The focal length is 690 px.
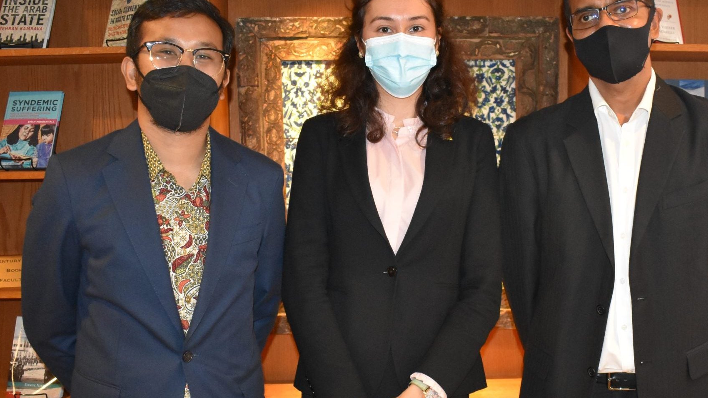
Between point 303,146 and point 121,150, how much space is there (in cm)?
46

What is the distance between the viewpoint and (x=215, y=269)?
1.62m

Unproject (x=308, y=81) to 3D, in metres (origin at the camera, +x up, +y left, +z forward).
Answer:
(0.51, 0.20, 3.03)

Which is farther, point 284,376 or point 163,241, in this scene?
point 284,376

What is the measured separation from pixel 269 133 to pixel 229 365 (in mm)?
1559

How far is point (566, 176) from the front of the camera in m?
1.78

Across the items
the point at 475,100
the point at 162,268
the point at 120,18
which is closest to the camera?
the point at 162,268

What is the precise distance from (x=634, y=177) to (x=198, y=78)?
114 cm

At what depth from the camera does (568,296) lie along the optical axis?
173 cm

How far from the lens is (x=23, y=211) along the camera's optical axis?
320 cm

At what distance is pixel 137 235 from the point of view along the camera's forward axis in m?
1.59

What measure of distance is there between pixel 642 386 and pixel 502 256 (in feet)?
1.63

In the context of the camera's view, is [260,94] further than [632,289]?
Yes

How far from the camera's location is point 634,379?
1.69 m

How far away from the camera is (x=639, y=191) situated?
1711mm

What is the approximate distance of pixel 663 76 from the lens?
3.10 metres

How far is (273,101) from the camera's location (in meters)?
3.03

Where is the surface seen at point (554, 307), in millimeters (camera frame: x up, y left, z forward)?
(-283, -522, 1752)

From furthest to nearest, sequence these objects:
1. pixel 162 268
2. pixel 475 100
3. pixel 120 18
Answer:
pixel 120 18 > pixel 475 100 > pixel 162 268

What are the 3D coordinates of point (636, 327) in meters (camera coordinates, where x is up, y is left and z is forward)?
(-0.32, -0.71, 1.68)

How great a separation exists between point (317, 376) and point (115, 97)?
1994mm

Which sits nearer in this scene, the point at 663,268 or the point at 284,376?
the point at 663,268

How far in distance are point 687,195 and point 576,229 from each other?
0.30m
